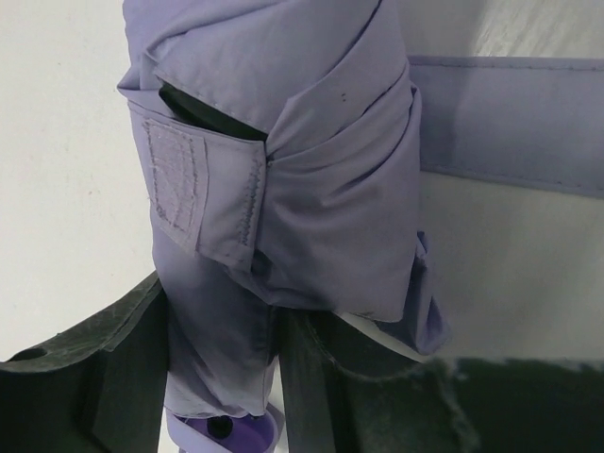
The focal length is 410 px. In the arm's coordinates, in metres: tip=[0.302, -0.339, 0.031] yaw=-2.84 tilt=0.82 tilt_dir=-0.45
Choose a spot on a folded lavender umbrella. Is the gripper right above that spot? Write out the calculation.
Folded lavender umbrella: pixel (279, 170)
Going straight down, the gripper lands at: (261, 258)
Error right in the image ≈ 0.034 m
Error up in the image ≈ 0.047 m
Image right, in the arm's axes = (cos(yaw), sin(yaw)) = (cos(-2.84), sin(-2.84)) = (-0.955, -0.297)
Image up, in the arm's axes = (-sin(yaw), cos(yaw)) = (0.297, -0.955)
Move = error right × image right + error up × image up = 0.034 × (-0.955, -0.297) + 0.047 × (0.297, -0.955) = (-0.019, -0.055) m
New position = tip + move = (0.302, -0.339) + (-0.019, -0.055) = (0.283, -0.394) m
Length of the move = √((-0.019)² + (-0.055)²) = 0.058 m
Lined up (within 0.02 m)? 0.058 ≥ 0.02, so no
